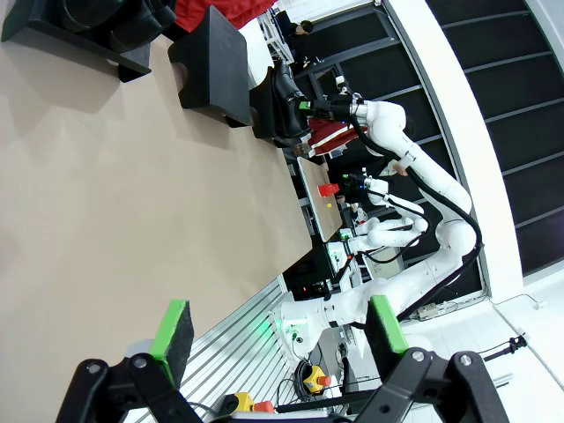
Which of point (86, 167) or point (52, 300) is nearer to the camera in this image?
point (52, 300)

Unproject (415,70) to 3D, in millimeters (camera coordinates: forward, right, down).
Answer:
(4073, 1964, -2145)

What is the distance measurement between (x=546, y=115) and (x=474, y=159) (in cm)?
142.4

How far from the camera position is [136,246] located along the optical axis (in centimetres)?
37.6

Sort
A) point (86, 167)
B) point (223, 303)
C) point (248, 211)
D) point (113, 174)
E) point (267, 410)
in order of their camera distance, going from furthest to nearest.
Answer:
point (248, 211) > point (267, 410) > point (223, 303) > point (113, 174) > point (86, 167)

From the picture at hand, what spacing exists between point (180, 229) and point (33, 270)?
264mm

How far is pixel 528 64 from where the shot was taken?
322.3cm

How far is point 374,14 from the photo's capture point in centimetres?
420.4

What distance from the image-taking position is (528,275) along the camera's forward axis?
3.52 meters

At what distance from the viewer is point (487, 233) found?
3671 mm

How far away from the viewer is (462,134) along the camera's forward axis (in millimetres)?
3729

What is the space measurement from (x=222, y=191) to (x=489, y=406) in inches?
24.51

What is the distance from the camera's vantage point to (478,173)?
3.68 metres

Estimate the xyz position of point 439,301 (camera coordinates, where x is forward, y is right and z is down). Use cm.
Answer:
(411.6, 227.3, 123.3)

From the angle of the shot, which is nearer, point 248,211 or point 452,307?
point 248,211

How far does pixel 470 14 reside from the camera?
345.2cm

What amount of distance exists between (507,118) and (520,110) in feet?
0.84

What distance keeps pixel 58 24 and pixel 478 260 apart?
475.7 cm

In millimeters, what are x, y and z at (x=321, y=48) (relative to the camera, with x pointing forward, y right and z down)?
(4583, 629, -2659)

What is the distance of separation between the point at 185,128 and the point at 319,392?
1004mm

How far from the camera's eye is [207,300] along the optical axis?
48.8cm

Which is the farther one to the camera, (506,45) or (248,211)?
(506,45)

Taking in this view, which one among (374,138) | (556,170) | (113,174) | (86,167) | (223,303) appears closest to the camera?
(86,167)
